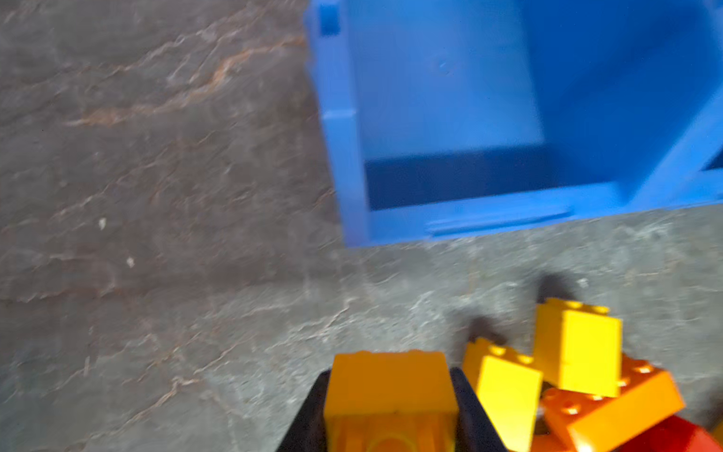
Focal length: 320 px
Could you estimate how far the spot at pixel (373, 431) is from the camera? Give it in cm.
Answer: about 7.5 centimeters
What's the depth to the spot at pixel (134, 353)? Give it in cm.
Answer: about 20.4 centimeters
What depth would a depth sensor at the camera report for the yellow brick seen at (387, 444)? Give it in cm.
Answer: about 7.3 centimeters
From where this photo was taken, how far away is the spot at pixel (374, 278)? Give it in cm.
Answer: about 20.4 centimeters
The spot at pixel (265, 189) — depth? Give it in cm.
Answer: about 21.1 centimeters
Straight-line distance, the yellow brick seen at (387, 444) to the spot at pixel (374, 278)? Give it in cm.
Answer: about 13.1 centimeters
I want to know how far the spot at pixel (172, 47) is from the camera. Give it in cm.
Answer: about 22.3 centimeters
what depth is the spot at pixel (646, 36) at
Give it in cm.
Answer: about 12.2 centimeters
